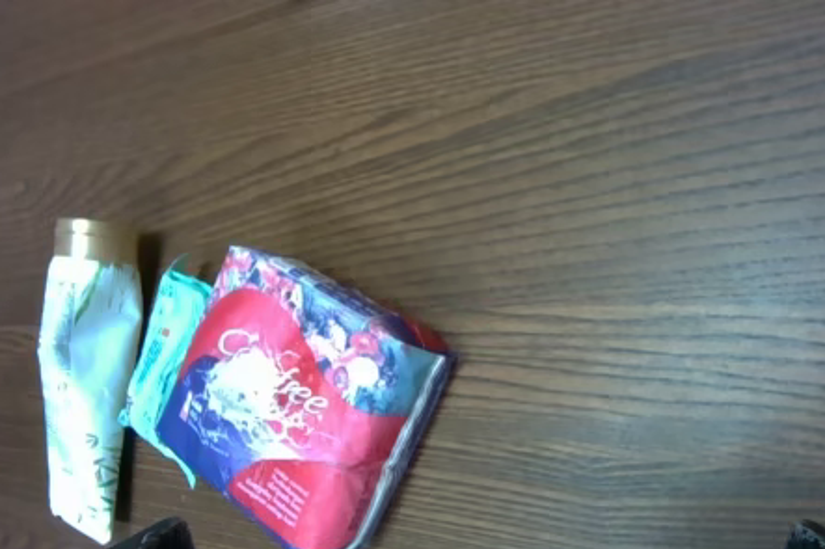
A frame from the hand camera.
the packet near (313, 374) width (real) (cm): 13
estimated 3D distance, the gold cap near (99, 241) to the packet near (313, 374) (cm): 21
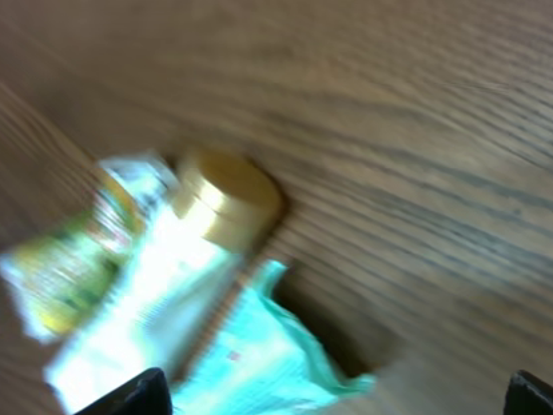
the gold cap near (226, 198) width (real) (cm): 5
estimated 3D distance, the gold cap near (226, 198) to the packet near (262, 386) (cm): 9
